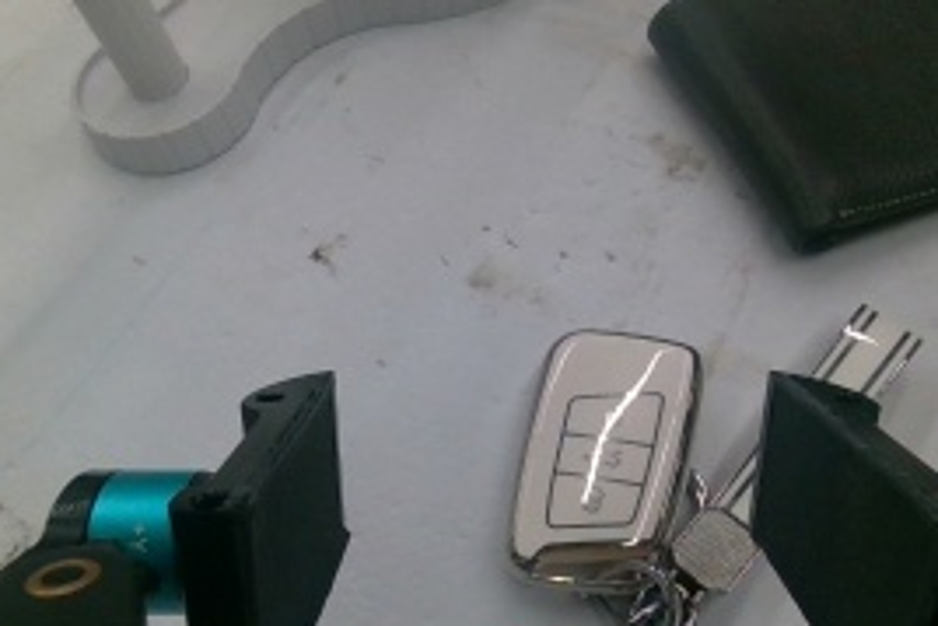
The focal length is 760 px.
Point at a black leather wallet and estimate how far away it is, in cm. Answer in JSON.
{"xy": [887, 106], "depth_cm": 21.9}
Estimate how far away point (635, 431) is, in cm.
17.9
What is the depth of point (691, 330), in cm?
21.1
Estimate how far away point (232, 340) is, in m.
0.218
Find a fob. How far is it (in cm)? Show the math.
Position in the image: (621, 393)
Endpoints: (576, 587), (630, 338)
Apparent size = √((630 − 576)² + (587 − 338)²) = 255 px
Real size ≈ 6.3 cm
Depth = focal length × real size ÷ apparent size = 760 × 6.3 ÷ 255 = 18.8 cm
